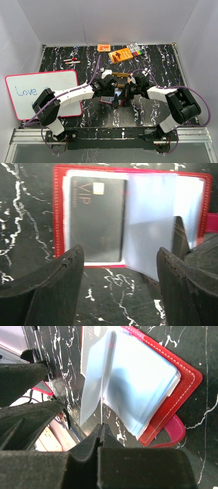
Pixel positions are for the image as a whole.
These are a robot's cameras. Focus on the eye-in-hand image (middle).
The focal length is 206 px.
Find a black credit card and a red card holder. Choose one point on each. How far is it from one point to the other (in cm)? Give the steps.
Black credit card: at (97, 220), depth ≈ 20.1 cm
Red card holder: at (59, 215), depth ≈ 20.2 cm
Offset in the image plane ≈ 3.8 cm
Depth offset = 20.2 - 20.1 = 0.1 cm
Distance = sqrt(offset in the image plane^2 + depth offset^2) = sqrt(3.8^2 + 0.1^2) = 3.8 cm
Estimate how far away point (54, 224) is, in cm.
20.6
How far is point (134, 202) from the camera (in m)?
0.203
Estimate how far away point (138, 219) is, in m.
0.207
